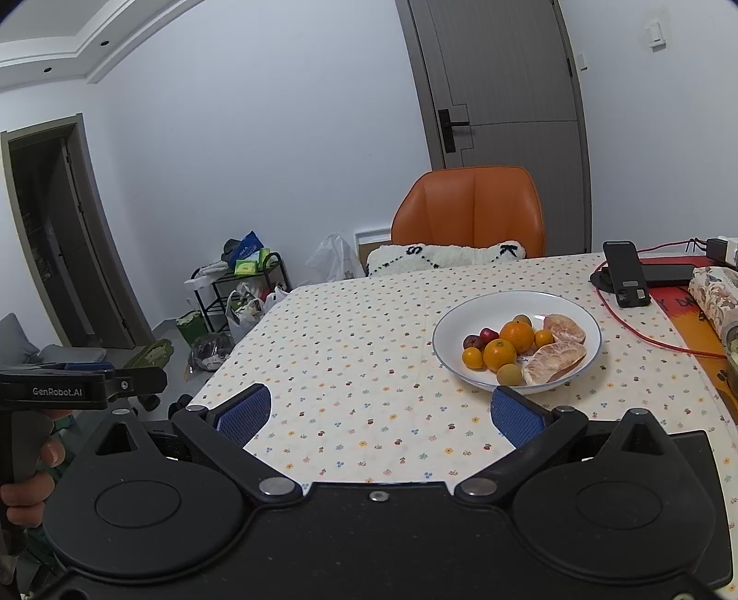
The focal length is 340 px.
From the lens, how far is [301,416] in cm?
39.5

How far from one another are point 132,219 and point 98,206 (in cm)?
33.3

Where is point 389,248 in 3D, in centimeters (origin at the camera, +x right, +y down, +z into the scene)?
(2.8, -17.4, 104.3)

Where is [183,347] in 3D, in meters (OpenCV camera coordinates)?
(-1.476, 0.315, 2.284)

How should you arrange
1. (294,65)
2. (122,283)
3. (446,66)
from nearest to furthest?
(446,66) < (294,65) < (122,283)

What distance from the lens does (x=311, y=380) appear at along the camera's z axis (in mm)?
457

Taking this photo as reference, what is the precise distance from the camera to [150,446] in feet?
0.200

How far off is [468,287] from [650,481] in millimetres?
575

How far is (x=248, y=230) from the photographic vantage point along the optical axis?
2.095 meters

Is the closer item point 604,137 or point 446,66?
point 604,137

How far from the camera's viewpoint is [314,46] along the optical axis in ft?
4.920

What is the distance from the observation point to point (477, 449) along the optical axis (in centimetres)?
30.0

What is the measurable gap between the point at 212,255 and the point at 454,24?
213.4 centimetres

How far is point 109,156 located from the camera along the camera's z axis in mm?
1961

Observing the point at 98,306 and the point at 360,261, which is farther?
the point at 98,306

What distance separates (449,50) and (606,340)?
1.713m

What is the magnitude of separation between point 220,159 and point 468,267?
190.1 cm

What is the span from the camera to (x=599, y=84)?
1.116 metres

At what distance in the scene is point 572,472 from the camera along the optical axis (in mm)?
55

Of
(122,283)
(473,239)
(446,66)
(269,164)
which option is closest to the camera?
(473,239)

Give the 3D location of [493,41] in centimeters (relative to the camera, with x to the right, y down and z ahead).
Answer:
(59.3, -138.1, 133.7)

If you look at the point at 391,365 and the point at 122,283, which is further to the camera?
the point at 122,283

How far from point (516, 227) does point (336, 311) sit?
54.7 cm
